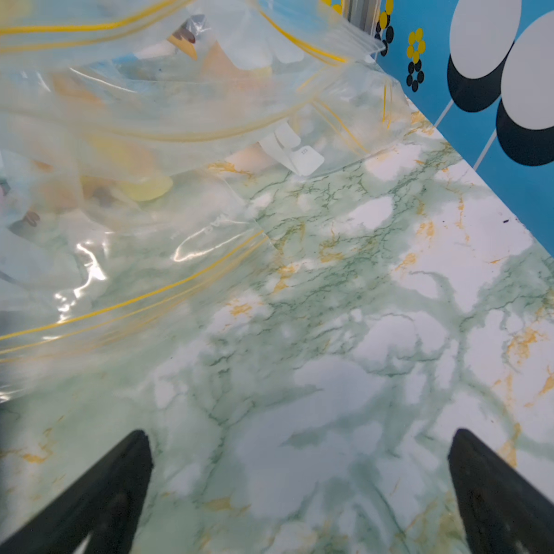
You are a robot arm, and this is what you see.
**Question:** How far must the fingertips go to be at the ziploc bag located at x=97, y=275 in m? Digits only.
**Answer:** 0.176

